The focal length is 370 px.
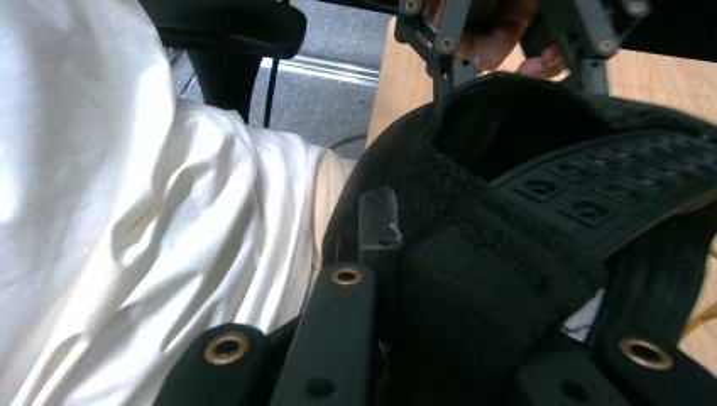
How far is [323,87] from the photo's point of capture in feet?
4.249

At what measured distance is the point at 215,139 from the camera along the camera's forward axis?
1.000ft

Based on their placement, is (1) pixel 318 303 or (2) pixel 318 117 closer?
(1) pixel 318 303

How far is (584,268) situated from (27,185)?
253mm

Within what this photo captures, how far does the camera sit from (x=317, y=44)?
4.638 feet

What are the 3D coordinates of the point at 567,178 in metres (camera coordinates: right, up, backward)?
(0.049, 0.006, -0.086)

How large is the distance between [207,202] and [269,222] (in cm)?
6.1

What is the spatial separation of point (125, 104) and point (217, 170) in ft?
0.249

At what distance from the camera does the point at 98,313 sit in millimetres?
205

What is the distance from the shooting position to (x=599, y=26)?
154 mm

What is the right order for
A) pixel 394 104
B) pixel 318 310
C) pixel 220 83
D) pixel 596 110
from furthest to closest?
1. pixel 220 83
2. pixel 394 104
3. pixel 596 110
4. pixel 318 310

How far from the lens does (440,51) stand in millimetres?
151

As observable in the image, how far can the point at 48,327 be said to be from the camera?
20.1 centimetres

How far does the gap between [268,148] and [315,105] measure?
2.953 ft

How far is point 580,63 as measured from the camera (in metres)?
0.159

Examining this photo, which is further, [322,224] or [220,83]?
[220,83]

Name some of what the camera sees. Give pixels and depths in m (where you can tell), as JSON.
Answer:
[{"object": "white sleeve", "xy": [110, 220], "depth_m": 0.222}, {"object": "perforated adjuster band", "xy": [609, 192]}]

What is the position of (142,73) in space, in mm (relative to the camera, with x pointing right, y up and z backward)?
(-155, 93, -264)
